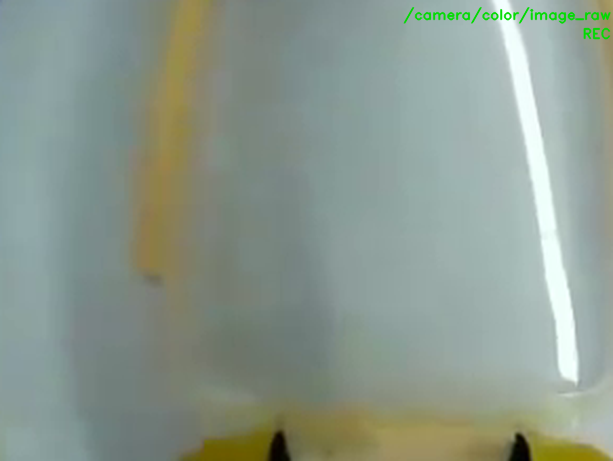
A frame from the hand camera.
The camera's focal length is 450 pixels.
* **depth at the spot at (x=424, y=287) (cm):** 11.6
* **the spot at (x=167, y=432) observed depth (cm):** 12.7
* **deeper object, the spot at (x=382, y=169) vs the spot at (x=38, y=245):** spot at (x=38, y=245)
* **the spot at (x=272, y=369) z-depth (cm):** 12.2
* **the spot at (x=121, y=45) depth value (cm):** 14.4
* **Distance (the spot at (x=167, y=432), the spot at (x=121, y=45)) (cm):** 13.3
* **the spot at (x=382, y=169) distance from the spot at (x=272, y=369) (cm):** 6.4
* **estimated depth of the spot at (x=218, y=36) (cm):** 13.5
